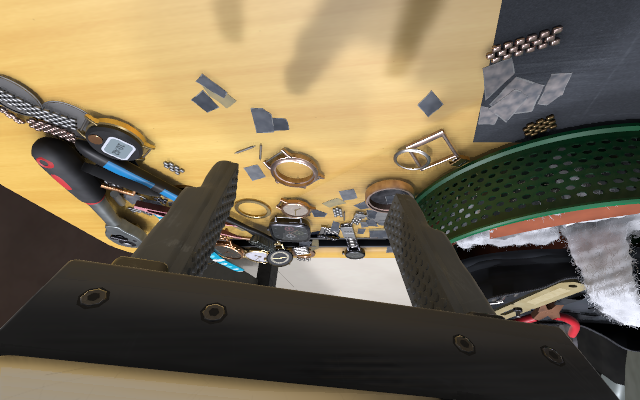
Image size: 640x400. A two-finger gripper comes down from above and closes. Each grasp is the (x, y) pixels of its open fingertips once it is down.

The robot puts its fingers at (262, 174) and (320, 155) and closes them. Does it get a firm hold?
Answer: Yes

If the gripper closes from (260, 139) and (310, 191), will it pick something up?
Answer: Yes

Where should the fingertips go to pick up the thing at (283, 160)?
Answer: [[258, 179], [331, 154]]

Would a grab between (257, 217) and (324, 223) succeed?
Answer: Yes

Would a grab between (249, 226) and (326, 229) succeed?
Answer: No

